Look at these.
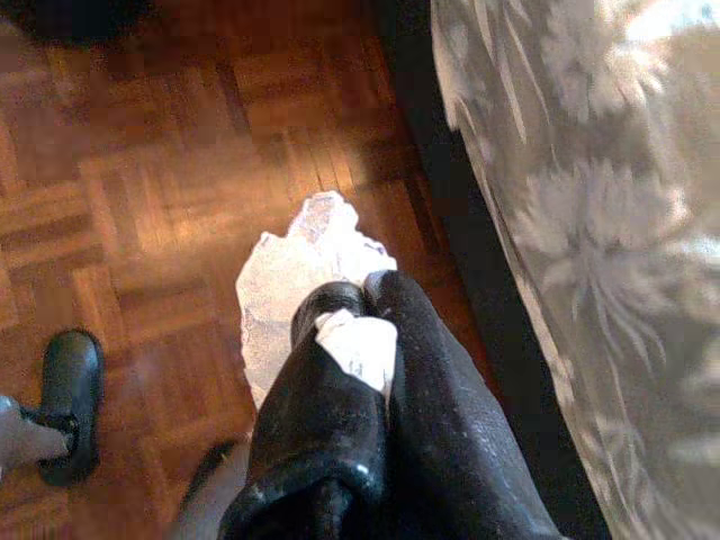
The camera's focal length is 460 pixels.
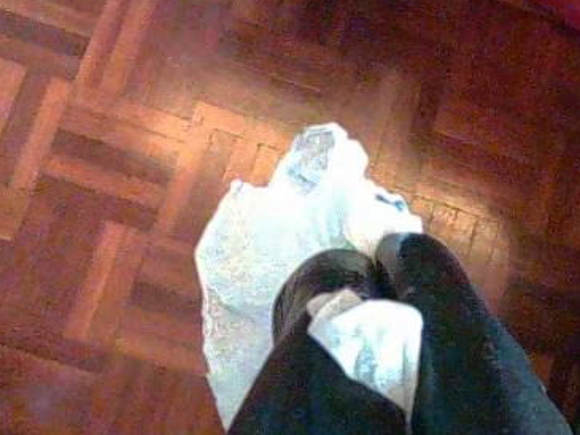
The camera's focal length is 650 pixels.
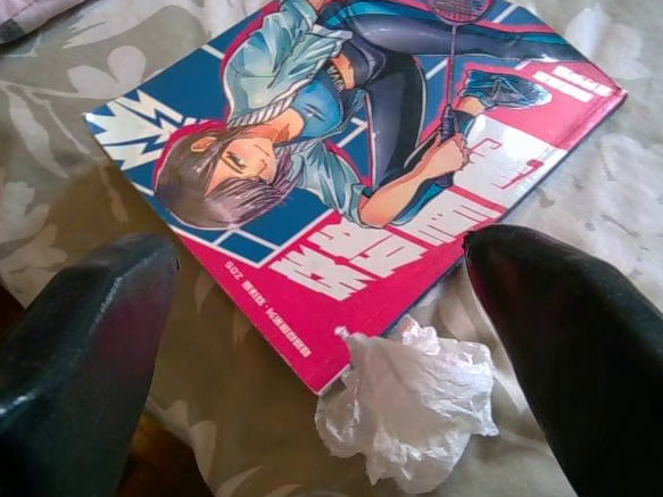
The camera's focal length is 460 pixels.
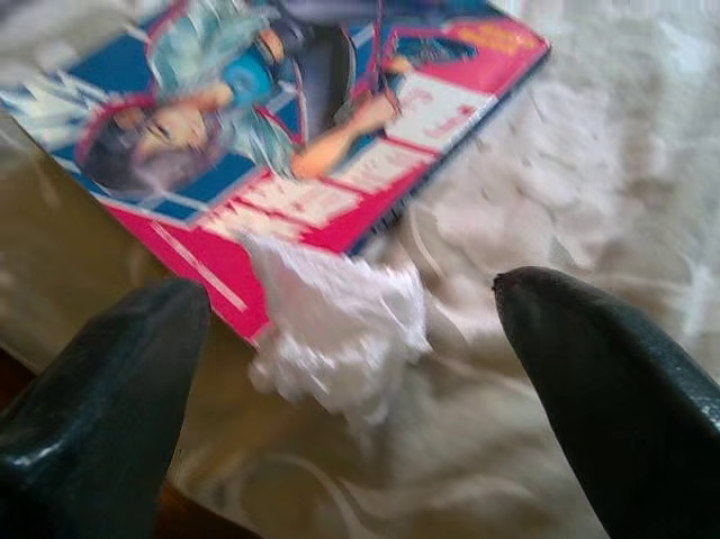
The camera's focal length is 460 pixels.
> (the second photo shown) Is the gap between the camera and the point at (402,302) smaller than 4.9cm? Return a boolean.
false
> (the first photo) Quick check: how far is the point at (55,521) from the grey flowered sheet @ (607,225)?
about 77.7cm
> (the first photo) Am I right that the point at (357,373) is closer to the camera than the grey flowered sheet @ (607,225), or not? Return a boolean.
true
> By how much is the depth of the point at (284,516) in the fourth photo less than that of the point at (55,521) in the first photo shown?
44.7cm
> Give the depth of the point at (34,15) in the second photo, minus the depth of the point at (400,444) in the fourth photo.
55.2cm
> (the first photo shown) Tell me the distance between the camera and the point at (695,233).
about 33.3cm
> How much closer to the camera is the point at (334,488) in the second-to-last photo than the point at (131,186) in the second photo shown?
50.6cm
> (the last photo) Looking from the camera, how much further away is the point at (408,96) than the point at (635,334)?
about 15.0cm
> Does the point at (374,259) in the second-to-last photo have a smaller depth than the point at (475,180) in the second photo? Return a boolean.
true
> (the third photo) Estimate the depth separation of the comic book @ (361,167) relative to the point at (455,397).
about 5.6cm
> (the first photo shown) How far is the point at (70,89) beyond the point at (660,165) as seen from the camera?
about 33.1cm
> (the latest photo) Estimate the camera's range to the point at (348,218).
about 19.0cm
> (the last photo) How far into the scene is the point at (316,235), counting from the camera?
about 18.6cm
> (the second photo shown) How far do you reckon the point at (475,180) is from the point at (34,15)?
about 50.8cm
